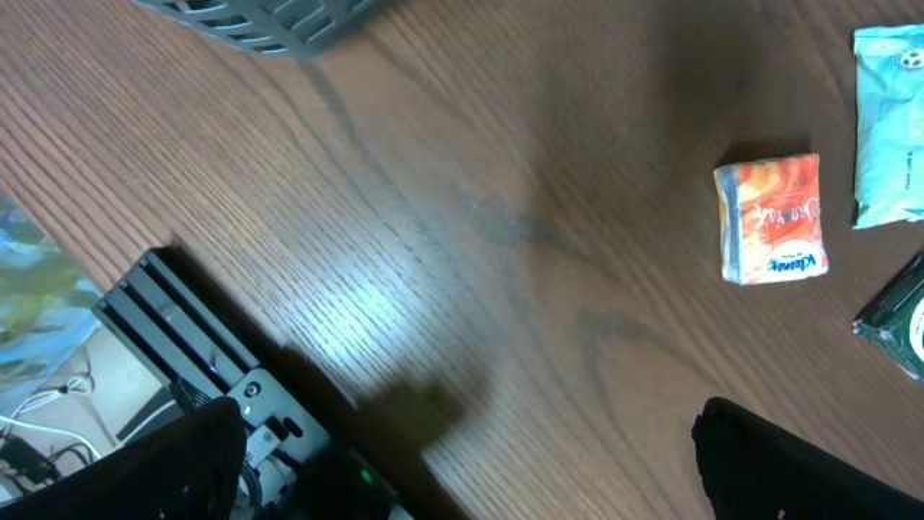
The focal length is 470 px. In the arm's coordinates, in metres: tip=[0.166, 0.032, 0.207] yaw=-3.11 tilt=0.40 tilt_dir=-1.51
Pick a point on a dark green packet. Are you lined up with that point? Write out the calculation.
Dark green packet: at (890, 318)
Where the gripper would land: (468, 294)
Gap right in the image ~ 0.261 m
Gap up in the image ~ -0.009 m
Image right, in the arm's axes = (cos(yaw), sin(yaw)) = (cos(-3.11), sin(-3.11)) = (-1.000, -0.032)
Image up, in the arm's axes = (-sin(yaw), cos(yaw)) = (0.032, -1.000)
Move = gap right * image right + gap up * image up = 0.261 * (-1.000, -0.032) + (-0.009) * (0.032, -1.000) = (-0.261, 0.001) m
New position = tip + move = (0.166, 0.032) + (-0.261, 0.001) = (-0.095, 0.033) m
Length of the move = sqrt((-0.261)**2 + 0.001**2) = 0.261 m
Lined up (within 0.02 m)? 0.261 >= 0.02, so no
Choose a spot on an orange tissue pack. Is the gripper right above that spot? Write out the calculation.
Orange tissue pack: at (768, 188)
Where the gripper would land: (468, 294)
Gap right in the image ~ 0.173 m
Gap up in the image ~ 0.069 m
Image right, in the arm's axes = (cos(yaw), sin(yaw)) = (cos(-3.11), sin(-3.11)) = (-1.000, -0.032)
Image up, in the arm's axes = (-sin(yaw), cos(yaw)) = (0.032, -1.000)
Move = gap right * image right + gap up * image up = 0.173 * (-1.000, -0.032) + 0.069 * (0.032, -1.000) = (-0.171, -0.075) m
New position = tip + move = (0.166, 0.032) + (-0.171, -0.075) = (-0.005, -0.043) m
Length of the move = sqrt((-0.171)**2 + (-0.075)**2) = 0.187 m
Lined up (within 0.02 m)? 0.187 >= 0.02, so no
